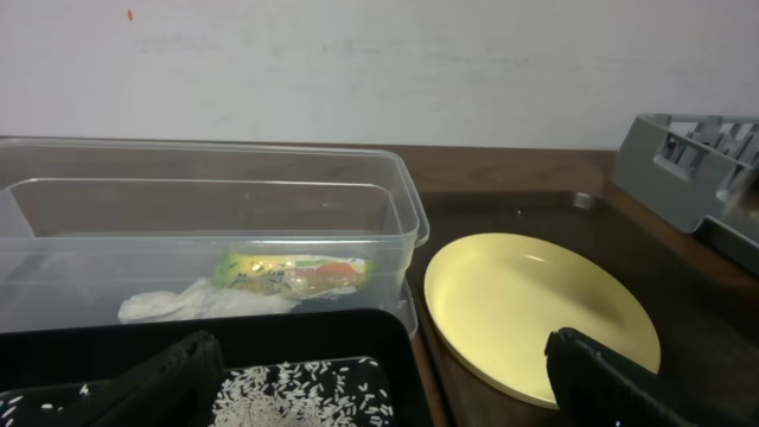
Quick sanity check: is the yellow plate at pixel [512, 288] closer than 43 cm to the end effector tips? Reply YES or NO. YES
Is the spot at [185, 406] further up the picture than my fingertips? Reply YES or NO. NO
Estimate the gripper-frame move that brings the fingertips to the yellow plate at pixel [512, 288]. 11.9 cm right / 14.3 cm down / 21.4 cm forward
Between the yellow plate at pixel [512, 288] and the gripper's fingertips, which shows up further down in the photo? the gripper's fingertips
